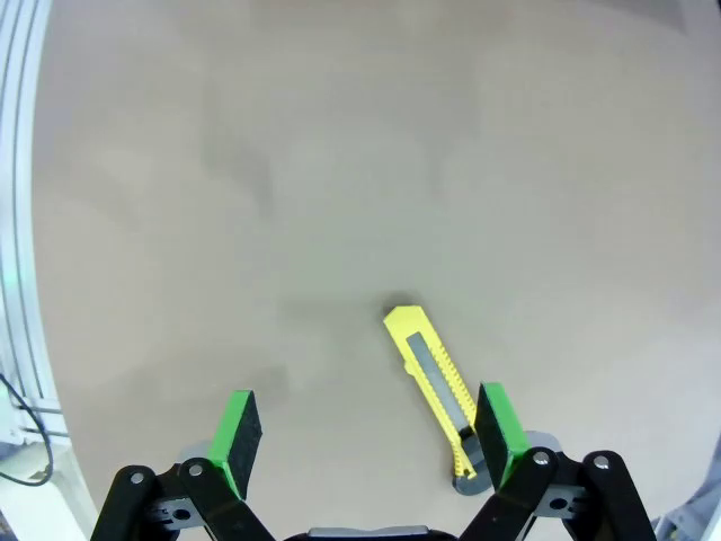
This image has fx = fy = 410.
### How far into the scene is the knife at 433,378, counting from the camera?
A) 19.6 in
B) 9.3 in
B)

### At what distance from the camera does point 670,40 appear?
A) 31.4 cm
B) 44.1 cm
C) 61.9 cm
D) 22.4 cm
D)

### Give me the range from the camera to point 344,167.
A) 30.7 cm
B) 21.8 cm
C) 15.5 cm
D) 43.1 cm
B)

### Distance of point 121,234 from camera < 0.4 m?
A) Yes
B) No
A)

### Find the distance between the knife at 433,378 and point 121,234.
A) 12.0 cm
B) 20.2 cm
B)

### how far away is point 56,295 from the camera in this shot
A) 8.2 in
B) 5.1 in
A)

